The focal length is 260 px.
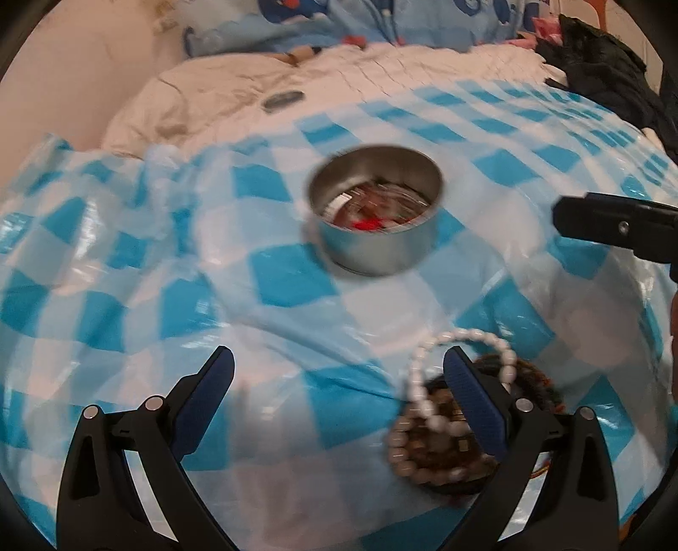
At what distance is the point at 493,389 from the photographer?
7.4 centimetres

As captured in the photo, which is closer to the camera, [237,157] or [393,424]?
[393,424]

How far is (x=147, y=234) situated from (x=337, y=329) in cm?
25.7

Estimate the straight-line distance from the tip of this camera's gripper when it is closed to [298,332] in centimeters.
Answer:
3.7

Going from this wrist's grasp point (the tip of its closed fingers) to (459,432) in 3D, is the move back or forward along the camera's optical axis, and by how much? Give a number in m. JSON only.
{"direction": "back", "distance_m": 0.033}

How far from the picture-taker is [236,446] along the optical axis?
12.2 cm

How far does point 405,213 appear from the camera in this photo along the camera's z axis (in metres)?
0.20

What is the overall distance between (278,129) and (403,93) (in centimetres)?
24.7

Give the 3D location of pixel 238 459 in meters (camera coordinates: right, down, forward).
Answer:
(-0.057, 0.106, 0.116)

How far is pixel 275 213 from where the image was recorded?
21.8 cm

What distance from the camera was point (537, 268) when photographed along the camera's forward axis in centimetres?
15.0

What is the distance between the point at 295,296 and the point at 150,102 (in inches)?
27.93

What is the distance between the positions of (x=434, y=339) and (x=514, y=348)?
0.174 feet

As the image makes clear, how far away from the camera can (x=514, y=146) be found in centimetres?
22.4

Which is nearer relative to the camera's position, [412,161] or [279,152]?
[412,161]

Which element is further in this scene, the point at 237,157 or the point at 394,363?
the point at 237,157

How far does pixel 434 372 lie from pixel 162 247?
0.28 metres

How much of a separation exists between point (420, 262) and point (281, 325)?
0.11m

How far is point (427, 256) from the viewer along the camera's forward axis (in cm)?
18.6

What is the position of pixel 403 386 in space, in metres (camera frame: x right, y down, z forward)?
(0.037, 0.062, 0.134)

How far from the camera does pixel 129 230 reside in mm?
244

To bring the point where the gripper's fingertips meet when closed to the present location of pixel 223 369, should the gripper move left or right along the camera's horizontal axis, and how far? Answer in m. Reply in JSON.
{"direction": "left", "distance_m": 0.048}

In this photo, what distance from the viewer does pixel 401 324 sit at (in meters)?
0.16

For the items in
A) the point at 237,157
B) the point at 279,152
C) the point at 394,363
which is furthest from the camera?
the point at 279,152

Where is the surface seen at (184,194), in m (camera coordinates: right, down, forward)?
(-0.167, -0.088, 0.241)

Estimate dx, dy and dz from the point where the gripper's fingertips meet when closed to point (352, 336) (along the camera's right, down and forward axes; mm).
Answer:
(10, 2, 26)

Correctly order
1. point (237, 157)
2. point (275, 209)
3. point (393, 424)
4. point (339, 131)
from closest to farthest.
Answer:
1. point (393, 424)
2. point (275, 209)
3. point (237, 157)
4. point (339, 131)
